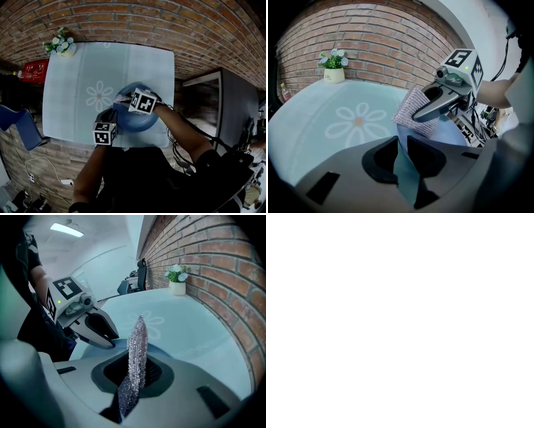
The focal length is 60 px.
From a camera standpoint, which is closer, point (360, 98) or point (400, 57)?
point (360, 98)

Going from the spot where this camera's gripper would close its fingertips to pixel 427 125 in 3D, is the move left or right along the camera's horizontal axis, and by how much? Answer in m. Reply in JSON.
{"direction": "right", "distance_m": 0.060}

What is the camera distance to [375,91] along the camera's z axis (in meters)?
0.293

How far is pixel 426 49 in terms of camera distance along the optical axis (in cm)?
33.4

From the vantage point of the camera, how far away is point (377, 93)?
0.281 metres

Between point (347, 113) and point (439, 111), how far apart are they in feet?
0.710

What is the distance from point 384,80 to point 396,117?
359 mm

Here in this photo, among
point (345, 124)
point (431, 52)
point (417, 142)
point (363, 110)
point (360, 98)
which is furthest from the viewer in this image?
point (431, 52)

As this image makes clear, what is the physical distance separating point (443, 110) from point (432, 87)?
2.67 inches

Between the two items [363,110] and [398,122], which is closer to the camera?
[398,122]

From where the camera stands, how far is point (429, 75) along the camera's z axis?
1.509 ft

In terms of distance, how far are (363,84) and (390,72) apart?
18.6 cm

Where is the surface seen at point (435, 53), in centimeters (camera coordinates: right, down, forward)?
(27.1, -40.1, 36.4)

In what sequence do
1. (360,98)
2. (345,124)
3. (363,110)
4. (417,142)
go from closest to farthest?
(417,142), (345,124), (363,110), (360,98)

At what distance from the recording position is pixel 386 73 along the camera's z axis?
14.98 inches

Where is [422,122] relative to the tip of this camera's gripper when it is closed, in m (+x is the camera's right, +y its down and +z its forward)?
(0.043, -0.013, 0.032)

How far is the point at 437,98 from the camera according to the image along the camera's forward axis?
11.7 cm

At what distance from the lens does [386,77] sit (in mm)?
396

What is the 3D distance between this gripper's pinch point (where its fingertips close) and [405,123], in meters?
0.024

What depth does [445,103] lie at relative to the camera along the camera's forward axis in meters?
0.099

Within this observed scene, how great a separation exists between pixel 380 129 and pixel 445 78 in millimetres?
188

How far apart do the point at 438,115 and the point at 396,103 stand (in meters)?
0.178

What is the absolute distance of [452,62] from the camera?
9.6 centimetres

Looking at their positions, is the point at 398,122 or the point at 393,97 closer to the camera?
the point at 398,122

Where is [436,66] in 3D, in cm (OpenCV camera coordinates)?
(29.2, -32.5, 42.7)

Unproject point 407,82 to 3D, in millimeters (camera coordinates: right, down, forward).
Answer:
(52, -175, 455)

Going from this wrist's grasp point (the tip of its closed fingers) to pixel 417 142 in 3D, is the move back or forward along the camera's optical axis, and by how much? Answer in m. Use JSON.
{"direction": "back", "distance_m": 0.026}
